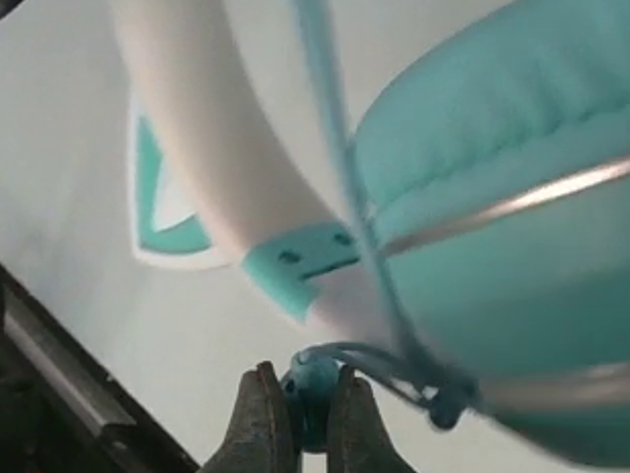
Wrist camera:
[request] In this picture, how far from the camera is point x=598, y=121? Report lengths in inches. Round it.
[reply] 4 in
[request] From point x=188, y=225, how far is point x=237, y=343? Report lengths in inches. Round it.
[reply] 7 in
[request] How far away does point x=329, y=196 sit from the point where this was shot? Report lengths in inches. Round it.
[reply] 14 in
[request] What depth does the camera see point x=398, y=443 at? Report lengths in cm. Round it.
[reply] 31 cm
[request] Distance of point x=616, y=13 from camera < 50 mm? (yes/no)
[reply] no
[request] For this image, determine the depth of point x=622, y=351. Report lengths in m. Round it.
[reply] 0.11 m
